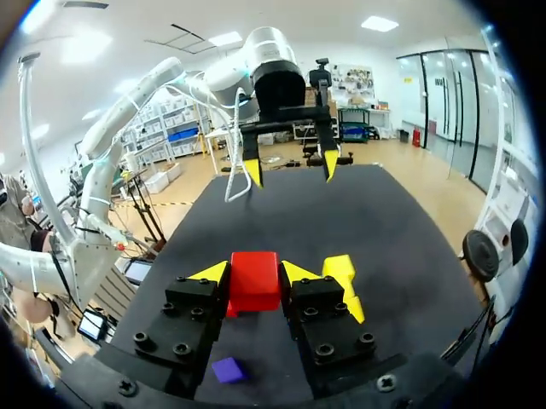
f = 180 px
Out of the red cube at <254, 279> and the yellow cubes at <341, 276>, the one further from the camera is the yellow cubes.
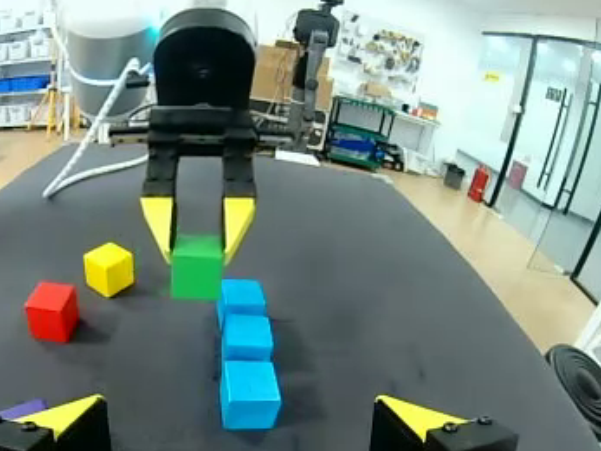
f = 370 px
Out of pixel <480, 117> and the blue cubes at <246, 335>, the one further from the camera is pixel <480, 117>.
